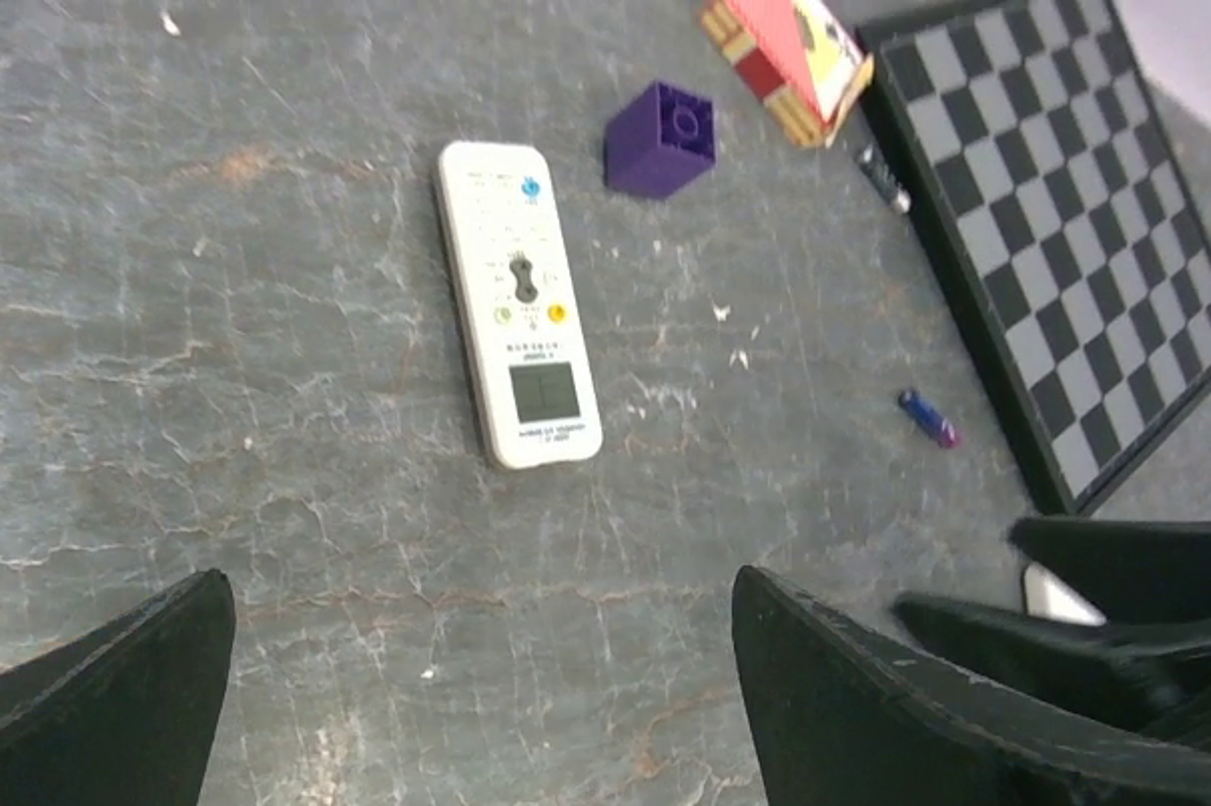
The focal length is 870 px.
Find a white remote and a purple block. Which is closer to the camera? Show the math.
White remote: pixel (528, 355), depth ≈ 33.8 cm
Purple block: pixel (662, 129), depth ≈ 37.2 cm
Depths: 33.8 < 37.2
Closer to the camera: white remote
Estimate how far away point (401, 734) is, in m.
0.31
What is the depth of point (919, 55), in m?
0.50
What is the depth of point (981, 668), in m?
0.30
